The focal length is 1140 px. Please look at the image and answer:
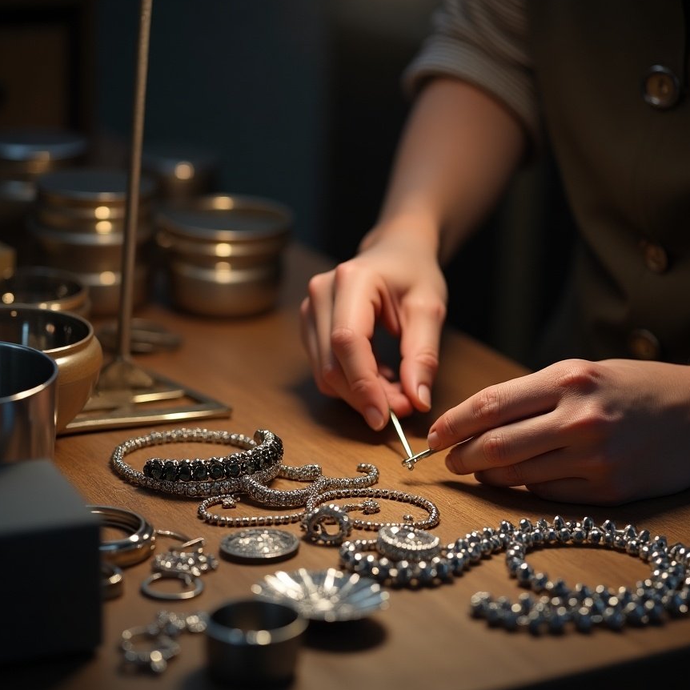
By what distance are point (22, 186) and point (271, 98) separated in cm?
159

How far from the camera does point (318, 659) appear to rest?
24.7 inches

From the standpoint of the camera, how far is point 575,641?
0.66 meters

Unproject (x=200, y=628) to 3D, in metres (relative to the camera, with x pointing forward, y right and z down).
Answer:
(0.65, -0.08, 0.16)

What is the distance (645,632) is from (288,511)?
10.6 inches

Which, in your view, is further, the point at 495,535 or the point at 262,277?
the point at 262,277

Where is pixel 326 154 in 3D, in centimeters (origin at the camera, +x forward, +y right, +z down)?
(298, -5, -49)

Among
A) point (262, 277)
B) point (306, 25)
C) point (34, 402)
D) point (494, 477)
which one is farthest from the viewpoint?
point (306, 25)

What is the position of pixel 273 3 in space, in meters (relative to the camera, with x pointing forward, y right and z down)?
(2.85, -0.18, -0.85)

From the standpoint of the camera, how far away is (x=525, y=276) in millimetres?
2508

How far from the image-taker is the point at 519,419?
84 cm

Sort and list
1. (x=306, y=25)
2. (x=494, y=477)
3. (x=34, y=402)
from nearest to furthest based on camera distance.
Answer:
1. (x=34, y=402)
2. (x=494, y=477)
3. (x=306, y=25)

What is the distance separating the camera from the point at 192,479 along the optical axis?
826mm

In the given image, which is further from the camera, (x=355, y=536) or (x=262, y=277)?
(x=262, y=277)

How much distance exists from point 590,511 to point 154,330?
53cm

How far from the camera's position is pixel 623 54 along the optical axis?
114cm

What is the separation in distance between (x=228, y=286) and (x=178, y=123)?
169 cm

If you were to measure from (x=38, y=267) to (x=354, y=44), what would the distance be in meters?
1.76

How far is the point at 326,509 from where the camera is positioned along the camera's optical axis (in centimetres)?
79

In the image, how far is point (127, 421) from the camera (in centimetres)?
95

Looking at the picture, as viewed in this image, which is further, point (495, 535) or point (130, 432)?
point (130, 432)

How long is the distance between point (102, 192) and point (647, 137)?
56 centimetres

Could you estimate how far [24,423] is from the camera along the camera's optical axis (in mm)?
703
